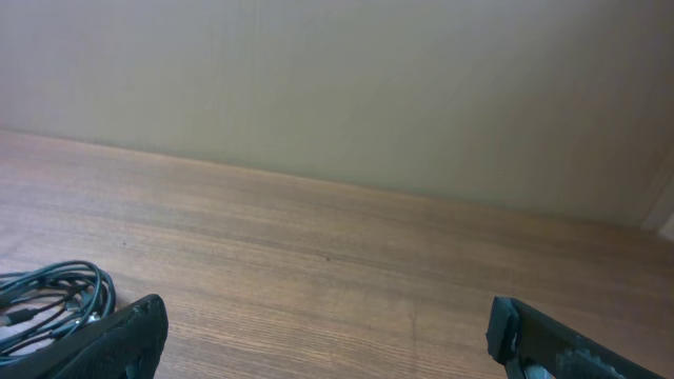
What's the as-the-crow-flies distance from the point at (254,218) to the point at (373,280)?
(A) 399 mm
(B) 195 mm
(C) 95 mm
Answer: B
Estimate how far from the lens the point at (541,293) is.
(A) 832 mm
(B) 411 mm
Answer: B
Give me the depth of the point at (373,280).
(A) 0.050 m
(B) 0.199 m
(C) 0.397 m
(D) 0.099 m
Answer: C
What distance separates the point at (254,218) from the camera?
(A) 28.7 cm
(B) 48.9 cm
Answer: B
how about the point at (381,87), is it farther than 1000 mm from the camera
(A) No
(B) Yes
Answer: A
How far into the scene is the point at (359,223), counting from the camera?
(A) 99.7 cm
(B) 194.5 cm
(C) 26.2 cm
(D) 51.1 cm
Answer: D
